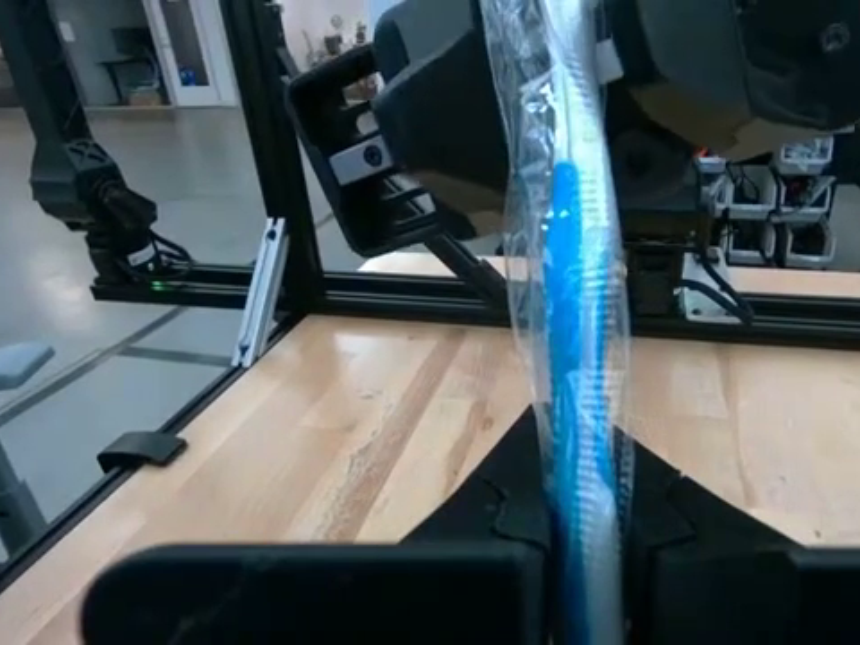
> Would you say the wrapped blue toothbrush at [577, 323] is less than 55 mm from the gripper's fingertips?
Yes.
